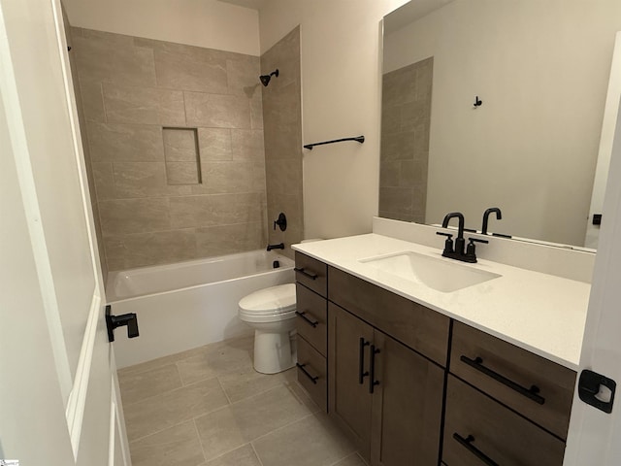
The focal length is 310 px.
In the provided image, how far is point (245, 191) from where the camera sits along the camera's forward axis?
10.4ft

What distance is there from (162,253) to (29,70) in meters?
2.69

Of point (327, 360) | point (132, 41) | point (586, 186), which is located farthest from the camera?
point (132, 41)

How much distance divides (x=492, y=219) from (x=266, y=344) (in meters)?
1.49

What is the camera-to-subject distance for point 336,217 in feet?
7.48

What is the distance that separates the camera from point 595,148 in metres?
1.05

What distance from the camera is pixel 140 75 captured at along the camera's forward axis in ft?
8.35

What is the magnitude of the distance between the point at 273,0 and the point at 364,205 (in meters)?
2.03

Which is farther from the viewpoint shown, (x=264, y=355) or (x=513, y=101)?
(x=264, y=355)

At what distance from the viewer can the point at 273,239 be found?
129 inches

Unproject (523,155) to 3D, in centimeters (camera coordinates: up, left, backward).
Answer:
(30, -83, -122)

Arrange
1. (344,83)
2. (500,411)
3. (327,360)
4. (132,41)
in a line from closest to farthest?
(500,411)
(327,360)
(344,83)
(132,41)

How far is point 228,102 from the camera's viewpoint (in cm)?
294

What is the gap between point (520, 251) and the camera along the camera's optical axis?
1.26 m

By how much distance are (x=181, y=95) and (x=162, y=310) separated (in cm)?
181

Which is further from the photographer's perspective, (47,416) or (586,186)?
(586,186)

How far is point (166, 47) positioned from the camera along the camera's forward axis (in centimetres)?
261

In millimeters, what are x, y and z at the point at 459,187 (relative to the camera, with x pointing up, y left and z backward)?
(213, -702, -1479)

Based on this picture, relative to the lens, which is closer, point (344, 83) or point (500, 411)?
point (500, 411)

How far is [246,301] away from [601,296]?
1.83 m

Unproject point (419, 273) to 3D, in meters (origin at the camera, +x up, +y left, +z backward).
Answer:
(-0.19, -0.52, -1.49)

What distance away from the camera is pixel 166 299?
226 cm

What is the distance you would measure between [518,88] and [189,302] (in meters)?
2.31
